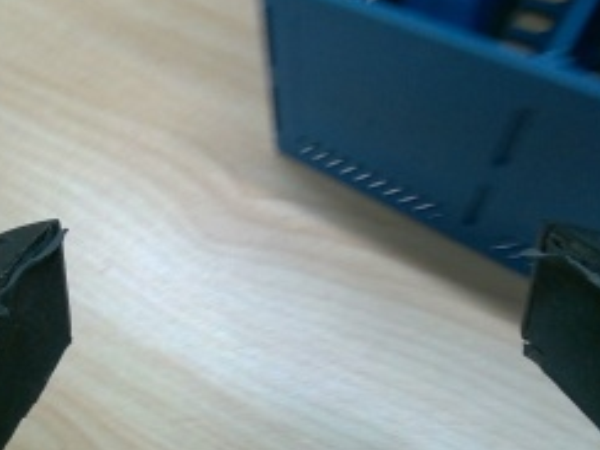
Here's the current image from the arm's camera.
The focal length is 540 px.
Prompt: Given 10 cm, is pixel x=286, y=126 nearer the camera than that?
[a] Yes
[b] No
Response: b

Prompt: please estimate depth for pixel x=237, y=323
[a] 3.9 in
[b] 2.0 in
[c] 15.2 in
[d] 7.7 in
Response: d

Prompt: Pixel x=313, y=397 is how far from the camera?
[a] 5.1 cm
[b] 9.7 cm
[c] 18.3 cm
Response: c

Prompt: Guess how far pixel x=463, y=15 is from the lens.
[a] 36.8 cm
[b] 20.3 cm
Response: b

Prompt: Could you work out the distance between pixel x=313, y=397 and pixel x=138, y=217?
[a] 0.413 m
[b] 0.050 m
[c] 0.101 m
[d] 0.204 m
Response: c

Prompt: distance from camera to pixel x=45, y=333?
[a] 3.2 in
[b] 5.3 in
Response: a

